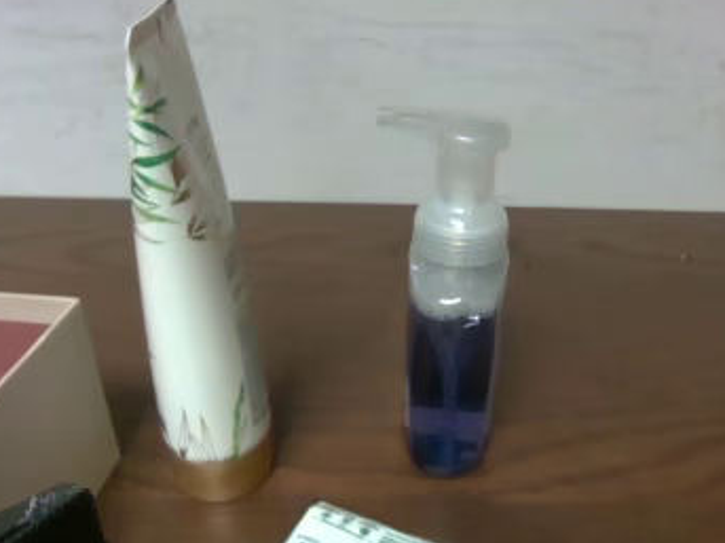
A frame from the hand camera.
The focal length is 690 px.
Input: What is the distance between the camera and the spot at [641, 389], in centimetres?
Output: 38.5 centimetres
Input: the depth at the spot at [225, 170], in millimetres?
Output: 615 millimetres
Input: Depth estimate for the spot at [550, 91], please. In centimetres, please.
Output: 56.0 centimetres
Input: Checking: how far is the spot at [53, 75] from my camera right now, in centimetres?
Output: 58.4 centimetres
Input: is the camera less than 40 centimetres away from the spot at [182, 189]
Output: Yes
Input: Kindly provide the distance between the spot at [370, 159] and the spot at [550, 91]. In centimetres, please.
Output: 16.1 centimetres
